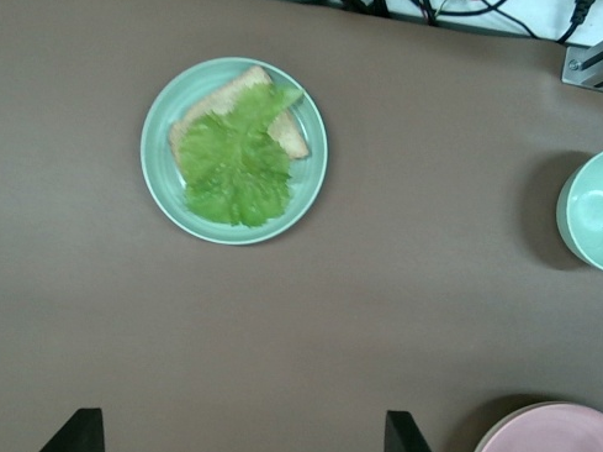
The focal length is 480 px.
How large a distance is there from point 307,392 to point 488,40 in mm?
443

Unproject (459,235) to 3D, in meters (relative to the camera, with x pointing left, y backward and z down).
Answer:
(-0.176, -0.546, 0.011)

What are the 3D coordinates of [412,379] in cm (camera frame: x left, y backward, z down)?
(-12.4, -53.4, 17.3)

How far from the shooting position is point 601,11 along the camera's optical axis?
569 millimetres

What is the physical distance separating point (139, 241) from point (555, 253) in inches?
18.37

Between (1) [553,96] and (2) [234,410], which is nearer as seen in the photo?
(2) [234,410]

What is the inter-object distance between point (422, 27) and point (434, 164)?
0.503 ft

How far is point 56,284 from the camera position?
0.515 meters

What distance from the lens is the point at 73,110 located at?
0.527 metres

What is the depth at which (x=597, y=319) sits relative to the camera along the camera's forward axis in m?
0.550

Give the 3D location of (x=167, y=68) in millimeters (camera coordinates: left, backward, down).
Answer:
(150, -535, -174)

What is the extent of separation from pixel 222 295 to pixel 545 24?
0.473 m

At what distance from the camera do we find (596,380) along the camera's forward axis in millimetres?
546

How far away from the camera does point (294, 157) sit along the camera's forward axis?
51.3 cm

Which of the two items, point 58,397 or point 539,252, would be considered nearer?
point 58,397

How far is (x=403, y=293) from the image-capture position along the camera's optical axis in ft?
1.767

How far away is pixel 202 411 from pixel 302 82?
1.261 ft

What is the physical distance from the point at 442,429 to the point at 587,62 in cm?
42.6

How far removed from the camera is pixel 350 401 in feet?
1.735

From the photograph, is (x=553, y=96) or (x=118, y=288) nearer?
(x=118, y=288)

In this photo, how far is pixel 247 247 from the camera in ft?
1.741
